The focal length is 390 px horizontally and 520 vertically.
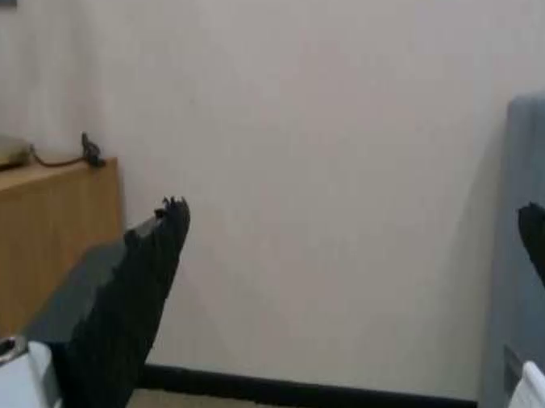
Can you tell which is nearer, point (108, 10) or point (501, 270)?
point (501, 270)

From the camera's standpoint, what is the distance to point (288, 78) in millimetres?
841

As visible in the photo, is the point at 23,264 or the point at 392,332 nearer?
the point at 23,264

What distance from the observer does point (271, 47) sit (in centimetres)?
84.0

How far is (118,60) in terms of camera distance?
0.922 m

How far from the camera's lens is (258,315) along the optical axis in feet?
3.070

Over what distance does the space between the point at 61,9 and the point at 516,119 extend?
0.977 m

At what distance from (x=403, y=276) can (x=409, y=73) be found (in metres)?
0.331

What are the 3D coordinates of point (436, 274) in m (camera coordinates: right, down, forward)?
(0.365, 0.118, 0.827)

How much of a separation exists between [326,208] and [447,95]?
0.311 metres

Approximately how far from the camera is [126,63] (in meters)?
0.919

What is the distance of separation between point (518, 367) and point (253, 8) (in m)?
0.701

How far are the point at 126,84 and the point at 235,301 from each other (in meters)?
0.446

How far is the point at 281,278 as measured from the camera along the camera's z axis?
0.909 meters

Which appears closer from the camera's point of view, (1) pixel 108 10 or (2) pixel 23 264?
(2) pixel 23 264

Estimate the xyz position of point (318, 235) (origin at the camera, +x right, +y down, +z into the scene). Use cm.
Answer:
(10.5, 5.3, 87.6)

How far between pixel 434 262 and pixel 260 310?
410 millimetres

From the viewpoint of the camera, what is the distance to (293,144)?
0.859 metres

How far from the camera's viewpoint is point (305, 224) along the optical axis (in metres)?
0.879

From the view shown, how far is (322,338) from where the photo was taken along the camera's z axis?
35.75 inches

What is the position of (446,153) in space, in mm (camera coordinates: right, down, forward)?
(367, -81, 786)
